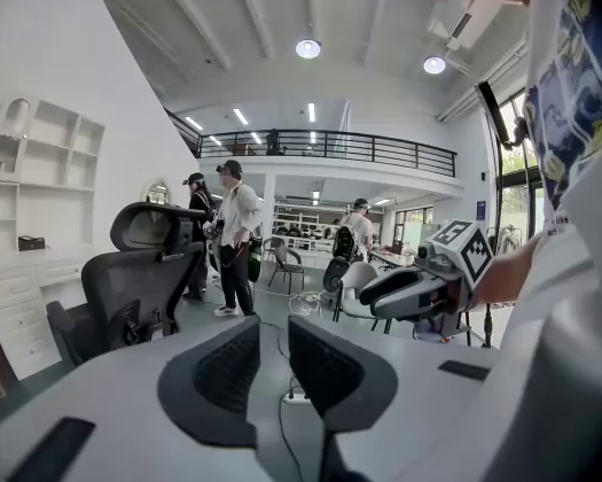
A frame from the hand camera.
Estimate the camera's range to the spot at [342, 88]. Use a full sentence. The spot at [342, 88] appears at a camera distance of 4.41m.
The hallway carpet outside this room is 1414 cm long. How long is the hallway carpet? The hallway carpet is 1414 cm long.
How big is the depth gap between the spot at [351, 133] and the chair near [138, 281]? Use a full sentence. Compared with the chair near [138, 281], the spot at [351, 133] is farther from the lens by 3.87m.
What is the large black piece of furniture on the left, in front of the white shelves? It is an office chair with a headrest.
Tell me the distance from the viewpoint to the spot at [290, 381]. Use a full sentence. The distance between the lens and the spot at [290, 381] is 1.08m.
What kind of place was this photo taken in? A large indoor workspace with a balcony
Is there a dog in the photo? No, there isn't.
How far away from the viewer does the spot at [291, 168] sit? Use a full sentence. From the viewpoint of this photo, the spot at [291, 168] is 4.29m away.
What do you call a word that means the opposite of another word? An antonym
